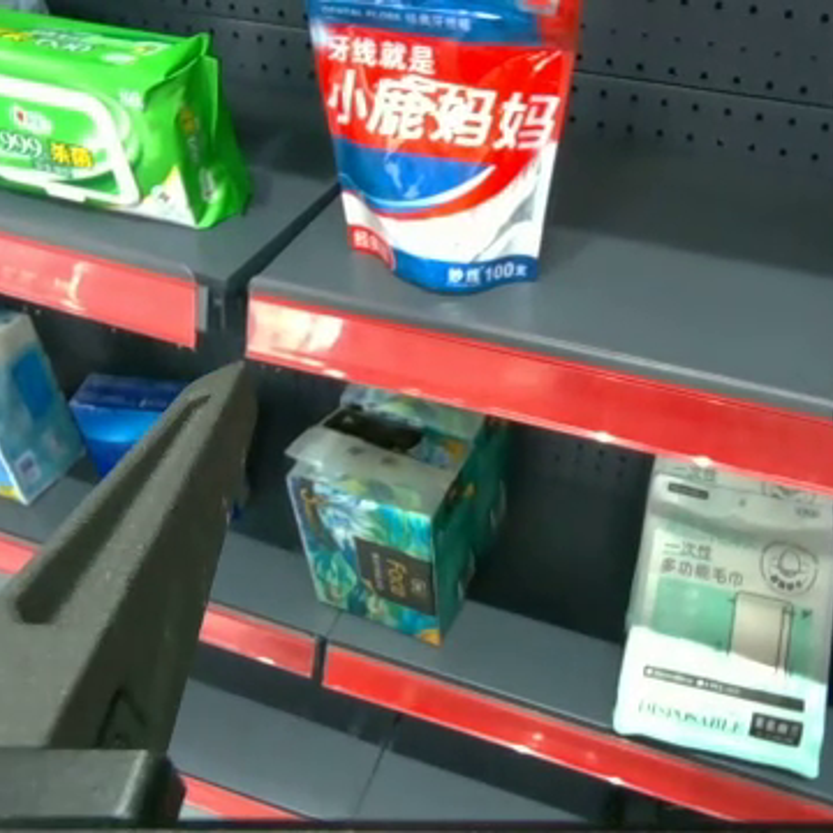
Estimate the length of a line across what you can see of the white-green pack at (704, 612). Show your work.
Physical span ≈ 16.8 cm
Edges: (633, 602), (832, 632)
Apparent span = √((832 − 633)² + (632 − 602)²) = 201 px
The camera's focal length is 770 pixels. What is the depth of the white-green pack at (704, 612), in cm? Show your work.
Distance from the camera = focal length × physical span ÷ apparent span = 770 × 16.8 ÷ 201 = 64.4 cm
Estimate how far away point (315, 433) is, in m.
0.62
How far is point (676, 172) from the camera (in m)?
0.57
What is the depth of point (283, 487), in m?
0.81
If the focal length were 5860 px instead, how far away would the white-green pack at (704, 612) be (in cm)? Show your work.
Distance from the camera = focal length × physical span ÷ apparent span = 5860 × 16.8 ÷ 201 = 489.8 cm
